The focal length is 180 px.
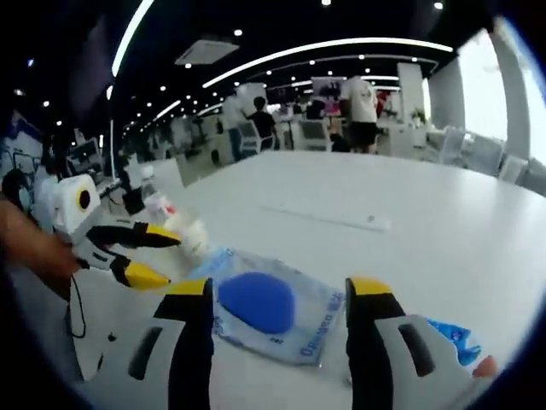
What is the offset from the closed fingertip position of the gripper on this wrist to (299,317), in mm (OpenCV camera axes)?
(14, 78, 49)

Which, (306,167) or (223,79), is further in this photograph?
(223,79)

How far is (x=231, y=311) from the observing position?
192mm

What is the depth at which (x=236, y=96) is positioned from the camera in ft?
10.362

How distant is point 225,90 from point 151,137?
252.5cm

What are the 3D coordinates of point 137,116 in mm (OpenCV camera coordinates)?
(-3788, -2305, 3434)

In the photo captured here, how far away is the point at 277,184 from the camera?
58.8cm

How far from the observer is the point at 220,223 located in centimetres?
41.2

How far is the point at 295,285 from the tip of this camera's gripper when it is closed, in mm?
104

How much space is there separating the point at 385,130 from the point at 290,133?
188.0 centimetres

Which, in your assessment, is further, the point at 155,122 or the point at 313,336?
the point at 155,122

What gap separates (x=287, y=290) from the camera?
0.684 feet

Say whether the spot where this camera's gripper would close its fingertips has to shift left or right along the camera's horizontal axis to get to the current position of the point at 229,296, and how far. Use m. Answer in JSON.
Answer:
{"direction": "left", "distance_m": 0.075}

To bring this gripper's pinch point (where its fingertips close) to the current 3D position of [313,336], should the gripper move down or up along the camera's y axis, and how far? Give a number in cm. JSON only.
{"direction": "down", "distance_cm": 8.5}

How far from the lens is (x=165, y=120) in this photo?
3.944 metres

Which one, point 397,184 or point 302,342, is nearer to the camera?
point 302,342

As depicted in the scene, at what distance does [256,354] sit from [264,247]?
0.192 metres

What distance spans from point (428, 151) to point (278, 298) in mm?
3193

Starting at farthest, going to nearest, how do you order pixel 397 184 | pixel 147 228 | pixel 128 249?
pixel 397 184 → pixel 128 249 → pixel 147 228

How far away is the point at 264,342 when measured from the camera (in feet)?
0.503

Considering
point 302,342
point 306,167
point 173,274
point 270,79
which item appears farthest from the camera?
point 270,79

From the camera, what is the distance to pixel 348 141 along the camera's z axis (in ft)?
7.630

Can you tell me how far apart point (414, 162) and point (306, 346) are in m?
0.831

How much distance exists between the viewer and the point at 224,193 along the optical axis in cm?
58.1

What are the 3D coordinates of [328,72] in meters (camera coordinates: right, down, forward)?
(1.510, -3.820, 4.215)

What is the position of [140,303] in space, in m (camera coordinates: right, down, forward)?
(-0.227, 0.170, 0.200)

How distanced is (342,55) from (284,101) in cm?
260.0
